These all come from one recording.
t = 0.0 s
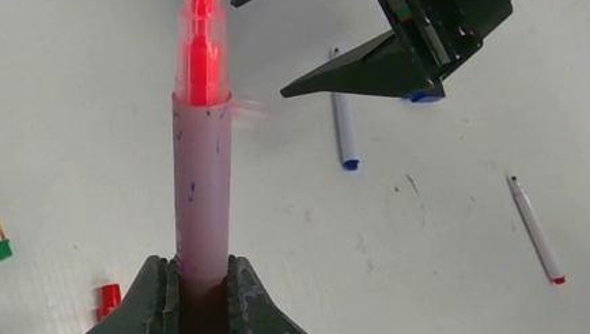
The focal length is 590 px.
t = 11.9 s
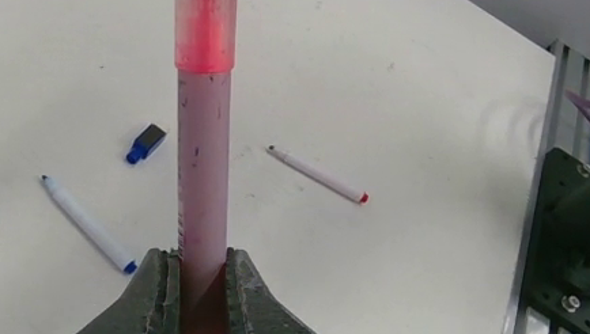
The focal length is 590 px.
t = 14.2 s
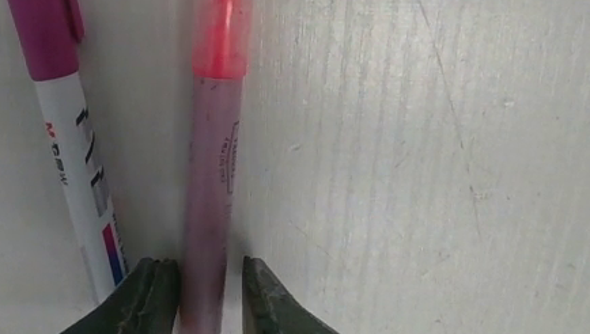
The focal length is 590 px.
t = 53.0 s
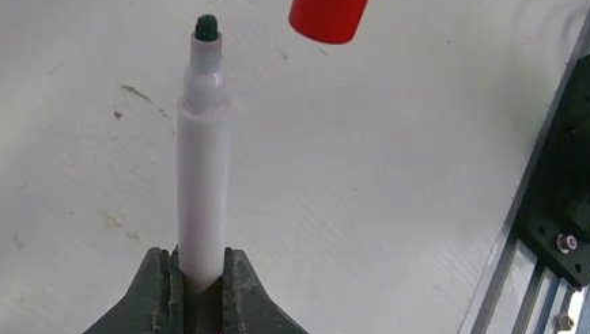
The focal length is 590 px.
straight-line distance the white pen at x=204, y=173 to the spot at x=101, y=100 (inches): 8
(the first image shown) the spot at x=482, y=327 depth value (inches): 16
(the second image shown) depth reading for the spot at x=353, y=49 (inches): 23
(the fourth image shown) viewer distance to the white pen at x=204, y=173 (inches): 4
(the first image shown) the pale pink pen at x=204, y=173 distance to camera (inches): 4
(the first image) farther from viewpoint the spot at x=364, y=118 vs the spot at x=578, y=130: spot at x=578, y=130
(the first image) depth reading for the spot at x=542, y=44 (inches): 22
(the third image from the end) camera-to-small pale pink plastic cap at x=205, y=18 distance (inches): 5
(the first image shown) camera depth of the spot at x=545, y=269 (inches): 18
